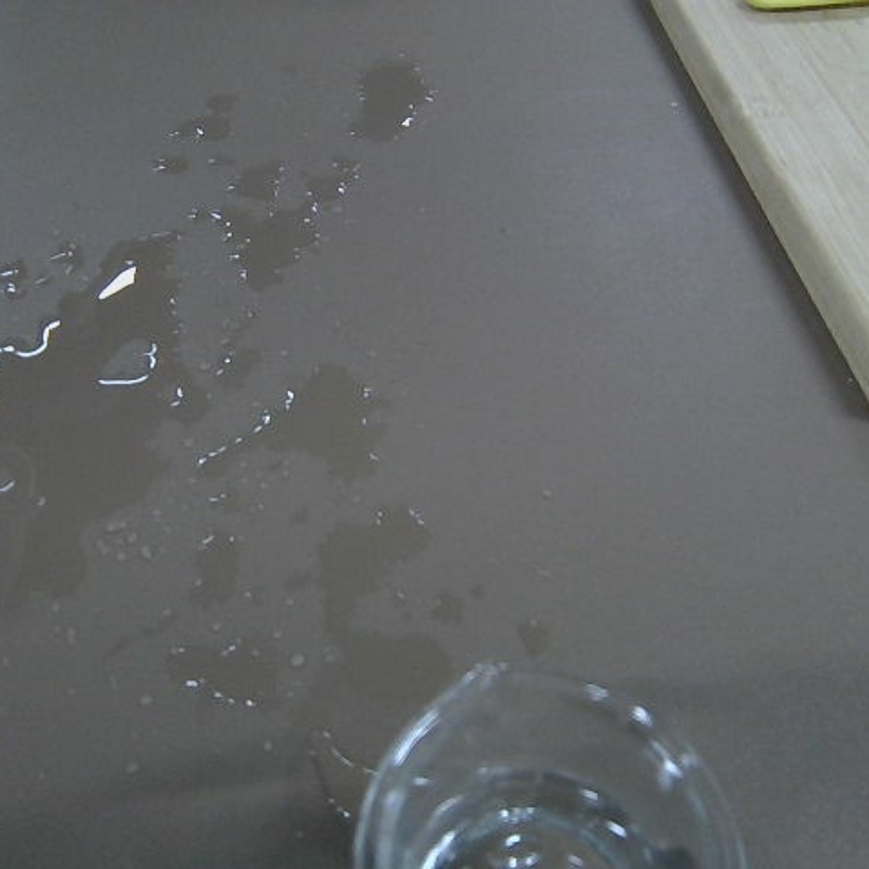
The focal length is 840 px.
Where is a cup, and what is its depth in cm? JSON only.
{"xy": [531, 768], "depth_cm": 16.3}
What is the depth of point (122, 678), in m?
0.207
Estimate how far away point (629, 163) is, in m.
0.335
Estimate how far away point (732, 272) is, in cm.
29.9
